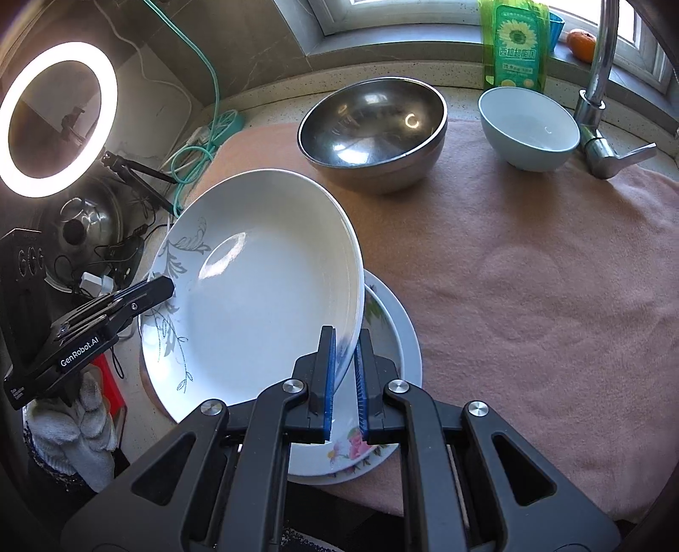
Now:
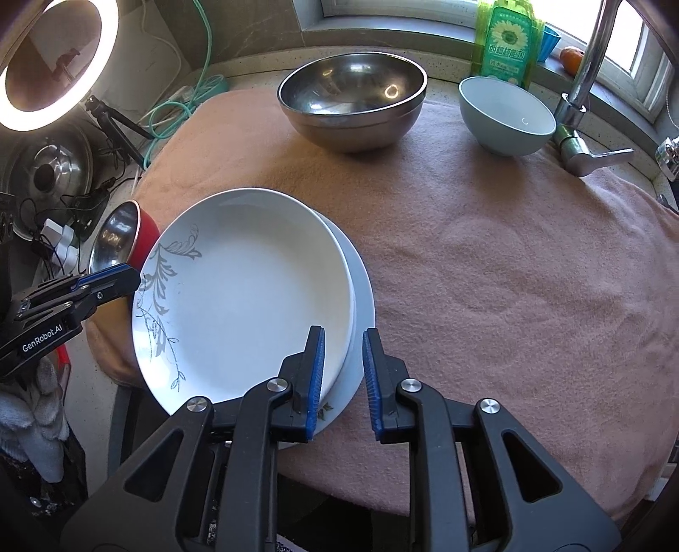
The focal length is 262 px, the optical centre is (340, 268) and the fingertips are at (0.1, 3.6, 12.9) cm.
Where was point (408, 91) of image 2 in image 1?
[428, 119]
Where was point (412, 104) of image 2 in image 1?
[437, 140]
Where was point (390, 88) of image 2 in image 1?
[409, 117]
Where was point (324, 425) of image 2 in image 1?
[380, 459]
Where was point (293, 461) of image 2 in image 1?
[355, 488]
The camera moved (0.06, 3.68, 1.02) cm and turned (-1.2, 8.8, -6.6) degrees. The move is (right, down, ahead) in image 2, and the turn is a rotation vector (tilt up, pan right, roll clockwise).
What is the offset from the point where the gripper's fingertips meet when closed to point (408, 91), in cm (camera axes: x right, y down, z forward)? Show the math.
Same point in image 1: (428, 119)
Lens distortion: too large to triangulate
Depth ≈ 20.6 cm
Right of the camera ≈ 6.5 cm
Down from the camera ≈ -17.1 cm
Offset = (right, down, depth) − fingertips = (6.5, -17.1, 20.6) − (0.1, 3.6, 12.9) = (6.4, -20.7, 7.7) cm
If I closed now, would that point be between the fingertips? no
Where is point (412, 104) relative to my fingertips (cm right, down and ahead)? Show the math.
Same point in image 1: (437, 140)
Lens distortion: too large to triangulate
Depth ≈ 17.9 cm
Right of the camera ≈ 5.9 cm
Down from the camera ≈ -13.5 cm
Offset = (right, down, depth) − fingertips = (5.9, -13.5, 17.9) − (0.1, 3.6, 12.9) = (5.8, -17.1, 5.0) cm
If I closed now, would that point be between the fingertips? no
